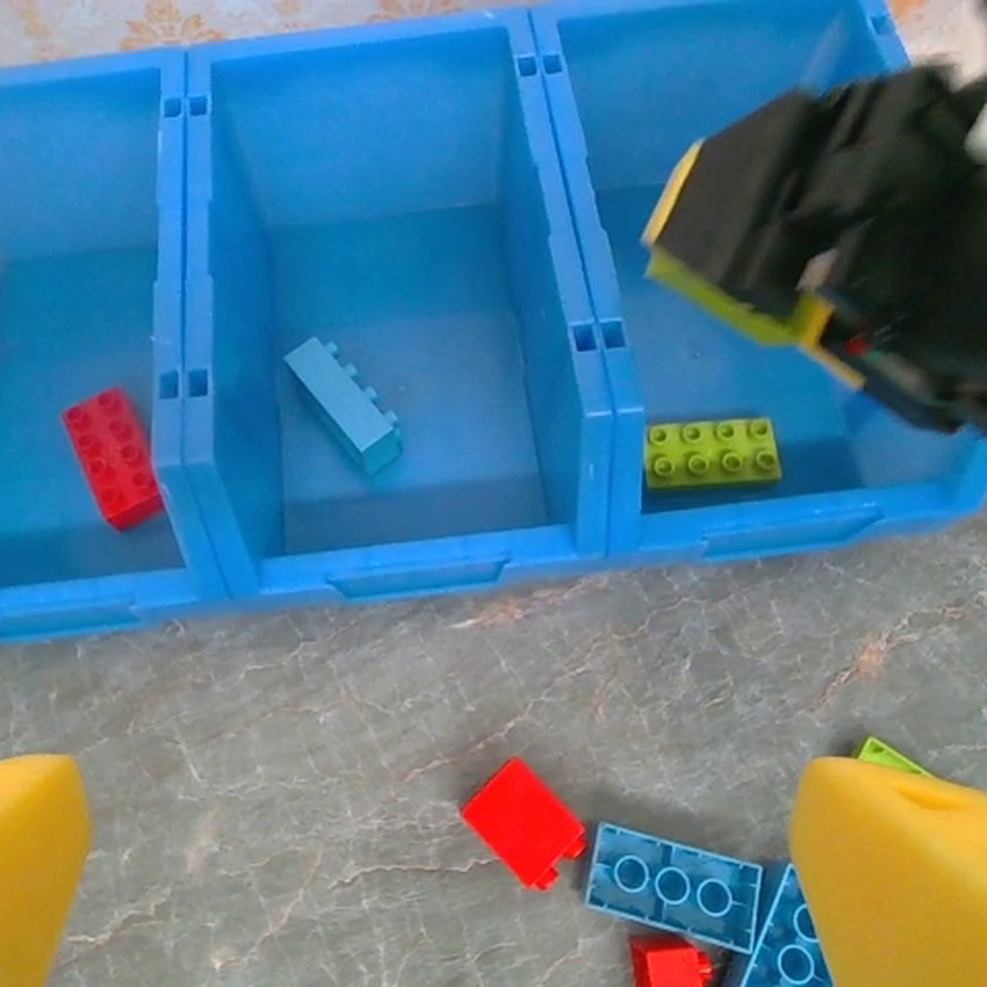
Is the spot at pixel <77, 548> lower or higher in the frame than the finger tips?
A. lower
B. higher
B. higher
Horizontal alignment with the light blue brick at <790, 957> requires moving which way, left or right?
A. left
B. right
B. right
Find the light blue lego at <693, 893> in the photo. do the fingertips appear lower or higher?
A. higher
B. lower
A. higher
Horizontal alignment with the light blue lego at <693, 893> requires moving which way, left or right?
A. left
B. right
B. right
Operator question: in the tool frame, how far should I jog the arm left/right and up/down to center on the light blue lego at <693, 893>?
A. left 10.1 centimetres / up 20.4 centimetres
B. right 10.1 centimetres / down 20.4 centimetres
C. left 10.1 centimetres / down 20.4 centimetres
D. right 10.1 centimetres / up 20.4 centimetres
B. right 10.1 centimetres / down 20.4 centimetres
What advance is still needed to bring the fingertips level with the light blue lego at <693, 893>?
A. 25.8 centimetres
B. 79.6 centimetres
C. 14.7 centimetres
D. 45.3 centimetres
C. 14.7 centimetres
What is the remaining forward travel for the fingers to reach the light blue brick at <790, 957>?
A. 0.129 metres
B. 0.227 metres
A. 0.129 metres
